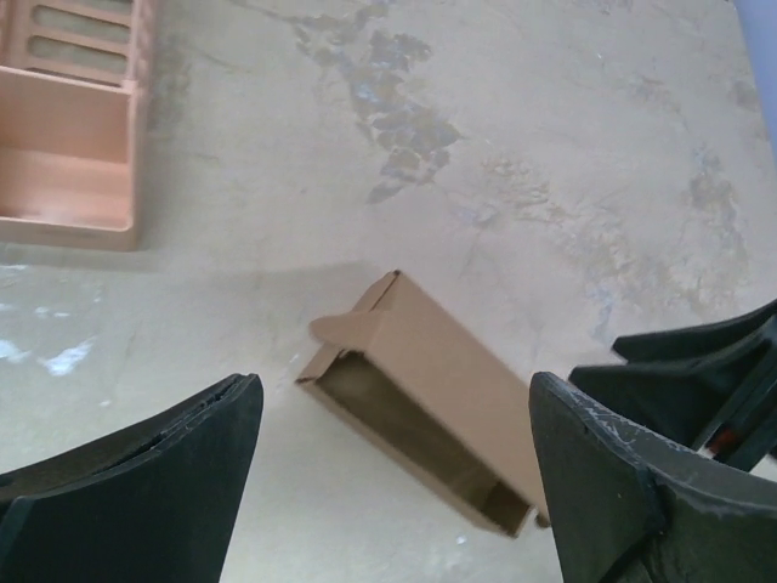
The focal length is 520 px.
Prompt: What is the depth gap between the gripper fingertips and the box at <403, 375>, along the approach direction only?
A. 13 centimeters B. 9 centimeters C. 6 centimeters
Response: B

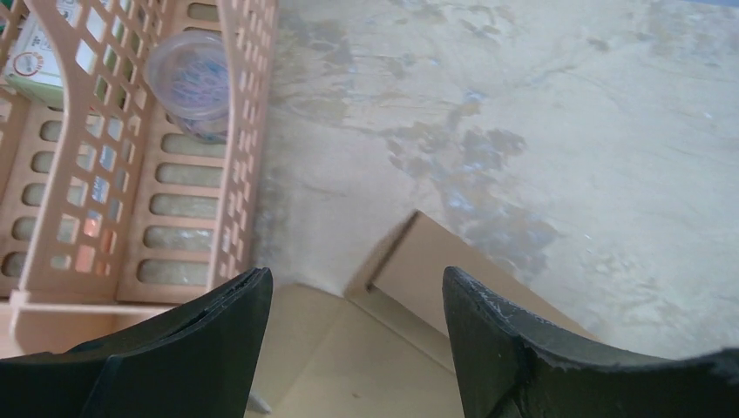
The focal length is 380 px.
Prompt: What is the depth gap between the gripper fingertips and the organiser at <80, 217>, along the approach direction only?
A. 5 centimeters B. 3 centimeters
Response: A

